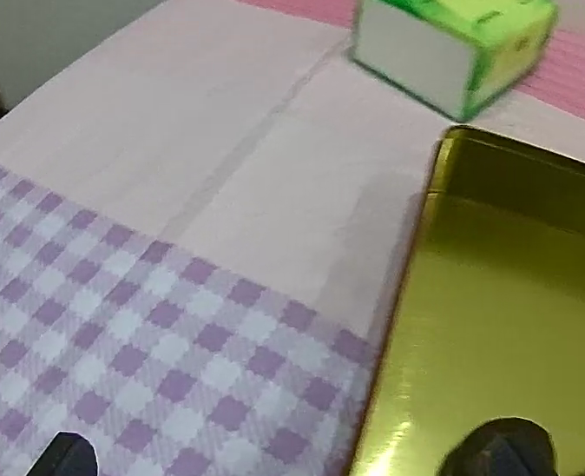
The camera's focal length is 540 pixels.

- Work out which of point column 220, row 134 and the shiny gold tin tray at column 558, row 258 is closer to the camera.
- the shiny gold tin tray at column 558, row 258
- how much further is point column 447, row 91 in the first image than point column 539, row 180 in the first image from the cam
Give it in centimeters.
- 6.9cm
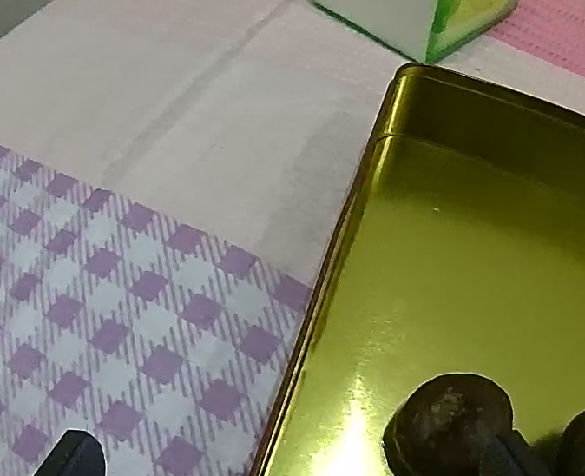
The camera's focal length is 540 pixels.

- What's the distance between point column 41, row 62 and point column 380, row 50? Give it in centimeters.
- 21.2cm
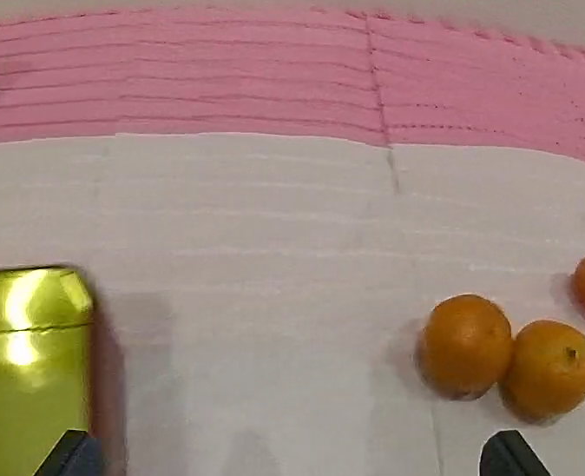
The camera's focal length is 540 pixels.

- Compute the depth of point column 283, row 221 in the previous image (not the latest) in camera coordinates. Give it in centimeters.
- 23.2cm
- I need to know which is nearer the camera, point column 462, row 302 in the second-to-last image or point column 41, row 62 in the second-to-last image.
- point column 462, row 302 in the second-to-last image
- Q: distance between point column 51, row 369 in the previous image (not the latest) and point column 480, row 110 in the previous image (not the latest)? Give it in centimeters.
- 21.7cm
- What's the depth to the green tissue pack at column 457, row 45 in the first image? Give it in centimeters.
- 29.6cm
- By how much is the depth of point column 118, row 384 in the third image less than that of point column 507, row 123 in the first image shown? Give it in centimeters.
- 13.7cm
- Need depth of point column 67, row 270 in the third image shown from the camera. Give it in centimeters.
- 17.3cm
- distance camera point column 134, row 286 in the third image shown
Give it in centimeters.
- 22.6cm
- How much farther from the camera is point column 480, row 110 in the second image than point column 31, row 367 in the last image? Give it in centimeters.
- 4.0cm
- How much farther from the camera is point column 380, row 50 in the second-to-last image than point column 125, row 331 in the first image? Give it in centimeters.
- 9.0cm
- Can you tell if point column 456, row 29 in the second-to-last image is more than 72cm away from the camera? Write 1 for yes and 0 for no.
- 0
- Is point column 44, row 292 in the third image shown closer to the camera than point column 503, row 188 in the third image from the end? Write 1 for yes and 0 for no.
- 1
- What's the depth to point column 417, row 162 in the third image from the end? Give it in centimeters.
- 29.9cm
